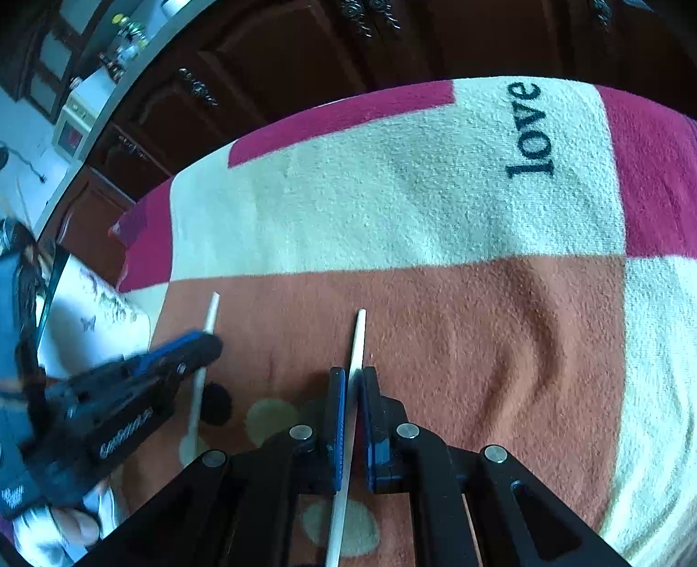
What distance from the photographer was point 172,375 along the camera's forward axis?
12.4cm

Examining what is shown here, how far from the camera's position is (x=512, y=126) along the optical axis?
105 mm

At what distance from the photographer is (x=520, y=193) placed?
11.0cm

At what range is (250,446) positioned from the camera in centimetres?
13.0

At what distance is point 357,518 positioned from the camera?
0.305ft

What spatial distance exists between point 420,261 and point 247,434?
0.433 feet

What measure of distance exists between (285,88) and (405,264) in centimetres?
57.1

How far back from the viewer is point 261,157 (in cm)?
17.5

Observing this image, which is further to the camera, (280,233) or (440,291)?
(280,233)

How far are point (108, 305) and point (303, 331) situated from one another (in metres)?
0.19

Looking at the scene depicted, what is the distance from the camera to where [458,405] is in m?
0.10

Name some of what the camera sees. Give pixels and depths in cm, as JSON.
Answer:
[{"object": "blanket", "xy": [390, 200], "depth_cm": 14.4}]

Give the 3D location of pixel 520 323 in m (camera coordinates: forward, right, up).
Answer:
(0.103, 0.074, -0.016)

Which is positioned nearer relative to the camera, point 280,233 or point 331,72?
point 280,233

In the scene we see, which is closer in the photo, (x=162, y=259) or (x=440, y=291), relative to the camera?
(x=440, y=291)

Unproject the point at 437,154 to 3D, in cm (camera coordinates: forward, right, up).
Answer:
(12.7, 4.5, 6.6)

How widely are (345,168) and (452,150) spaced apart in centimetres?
6.0

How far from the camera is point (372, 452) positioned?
0.07m
